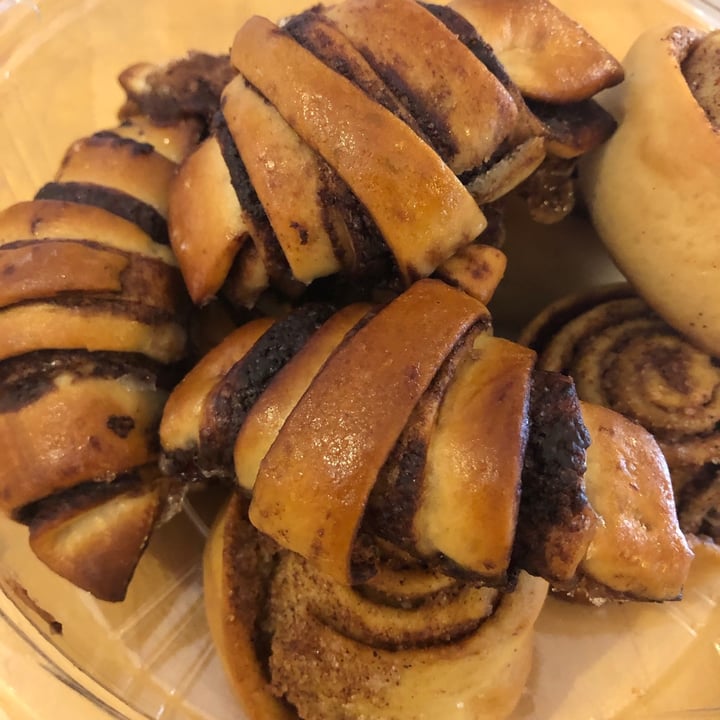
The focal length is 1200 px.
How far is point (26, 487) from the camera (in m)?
0.24
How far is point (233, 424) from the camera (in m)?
0.23
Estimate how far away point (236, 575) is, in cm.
26.6
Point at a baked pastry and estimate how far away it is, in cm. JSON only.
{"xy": [400, 440], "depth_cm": 21.6}
